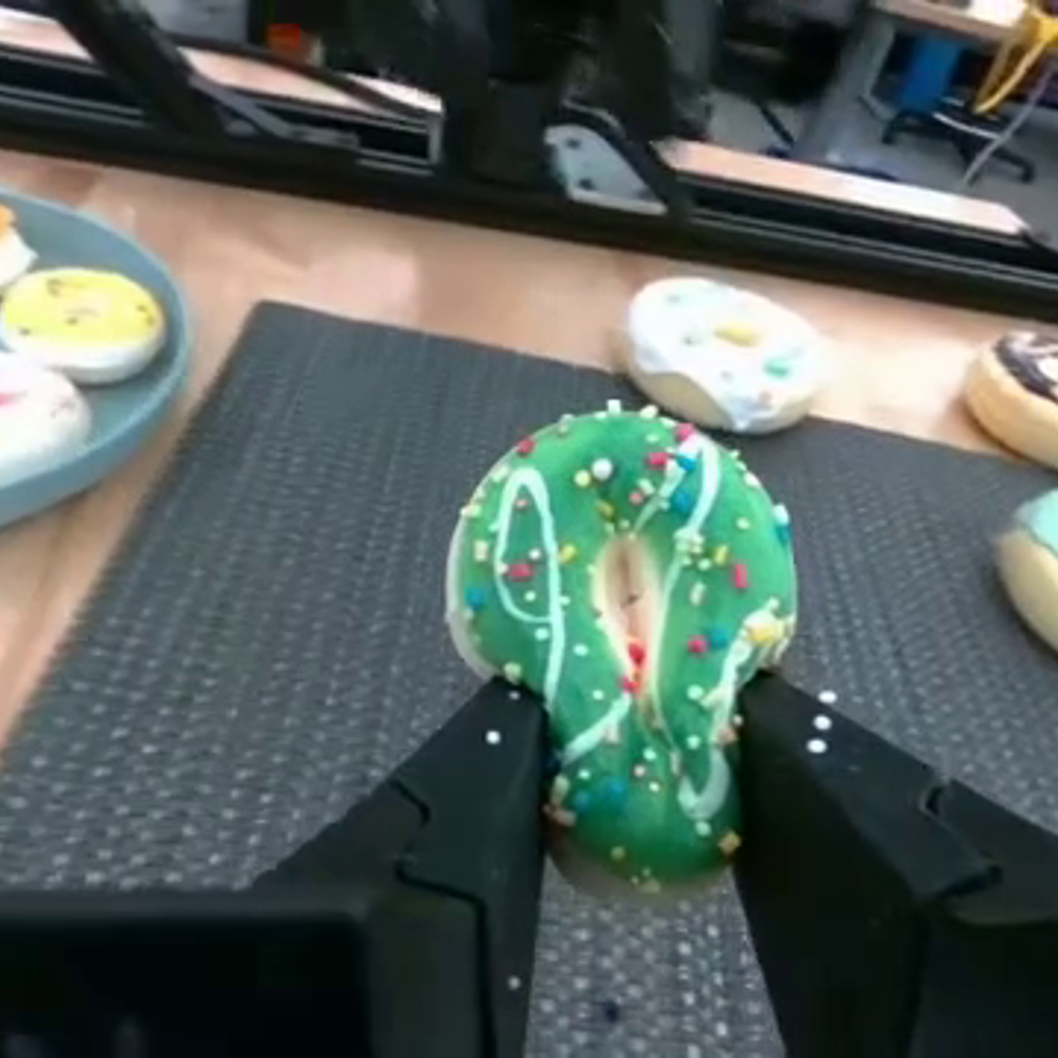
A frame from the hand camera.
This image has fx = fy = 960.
Question: Let me know the depth of the green donut. Use centimetres. A rough figure will do. Write numbers in words.
Answer: Nine centimetres.

Question: How wide is the green donut, for grasping purposes? Use centimetres. A rough figure will do. Write numbers in words.
Answer: Three centimetres.

